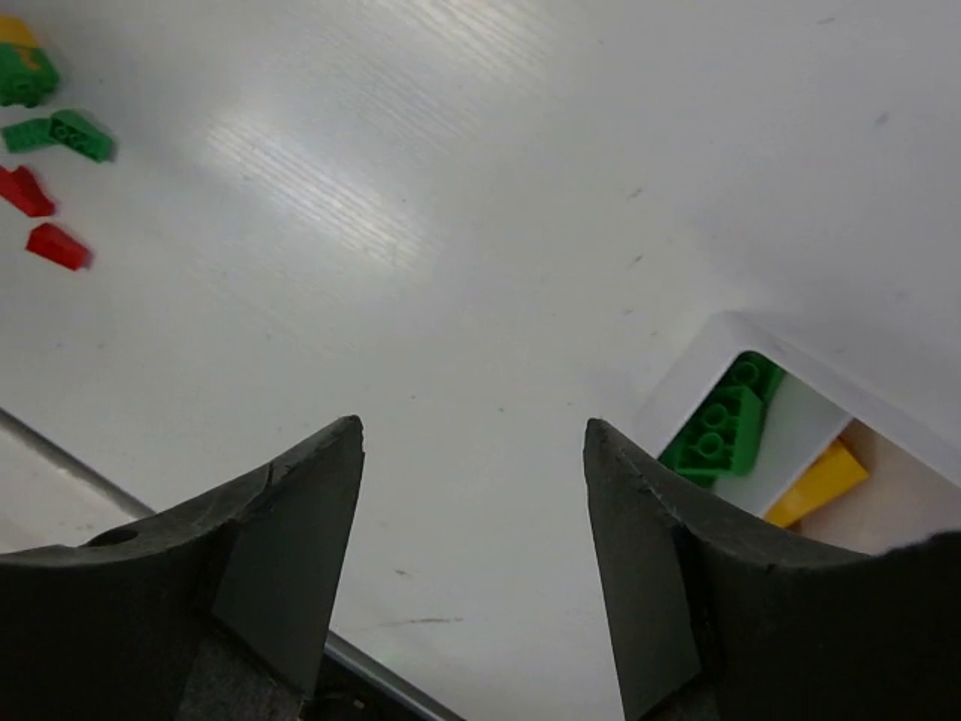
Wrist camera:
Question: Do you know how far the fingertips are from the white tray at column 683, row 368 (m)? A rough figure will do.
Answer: 0.21

